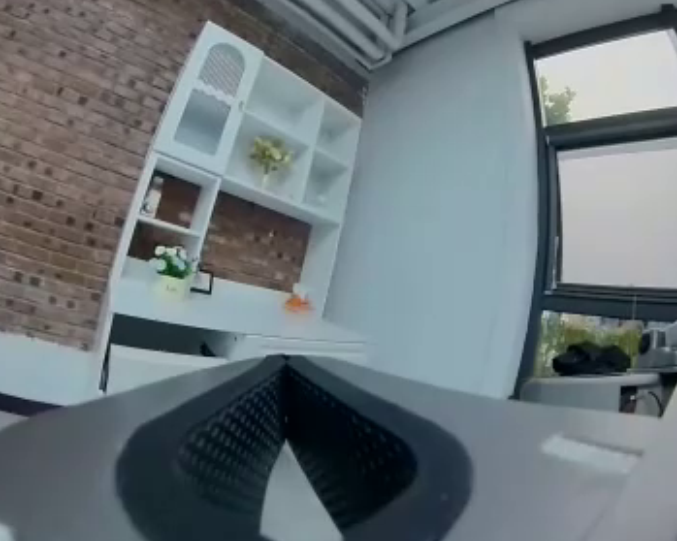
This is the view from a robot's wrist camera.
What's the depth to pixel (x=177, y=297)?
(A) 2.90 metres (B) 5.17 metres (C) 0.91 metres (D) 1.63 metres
C

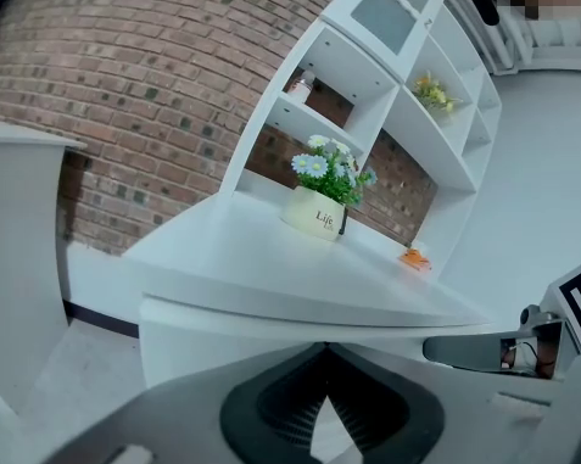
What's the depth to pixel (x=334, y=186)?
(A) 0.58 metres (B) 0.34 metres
B

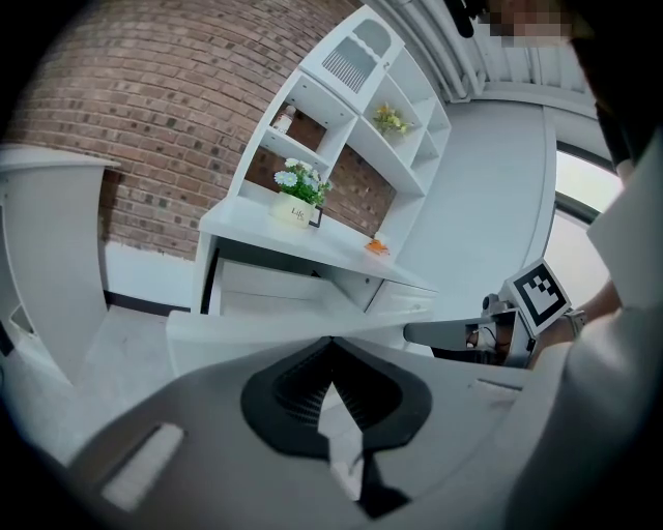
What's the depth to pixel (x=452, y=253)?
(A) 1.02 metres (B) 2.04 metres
A

